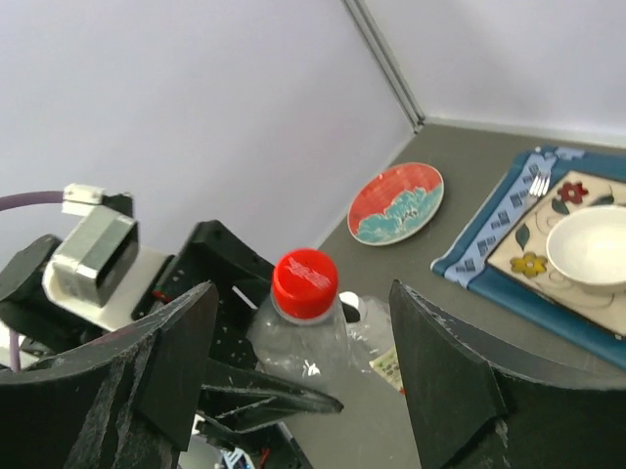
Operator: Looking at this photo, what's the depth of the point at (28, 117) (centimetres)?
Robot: 61.0
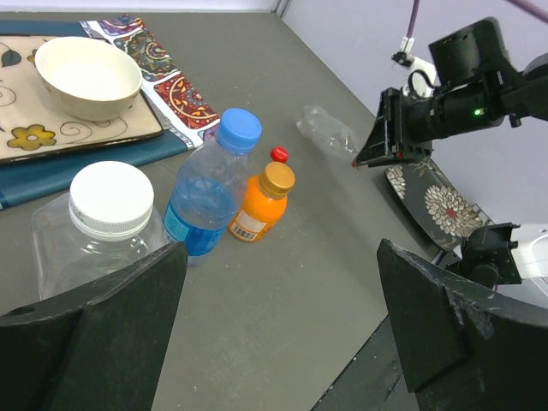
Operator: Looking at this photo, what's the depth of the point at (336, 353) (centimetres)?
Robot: 42.9
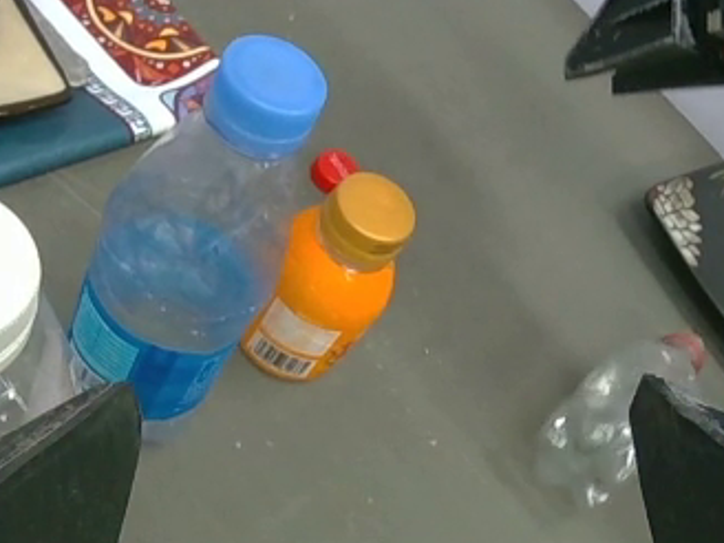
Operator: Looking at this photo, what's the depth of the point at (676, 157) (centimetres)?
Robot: 74.3
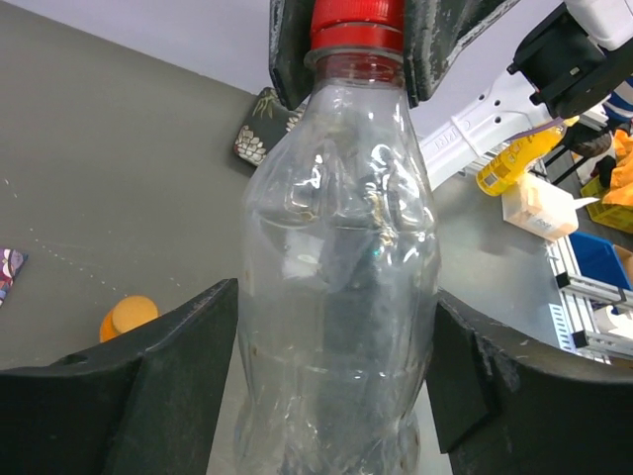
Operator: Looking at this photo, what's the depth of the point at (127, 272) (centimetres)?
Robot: 47.8
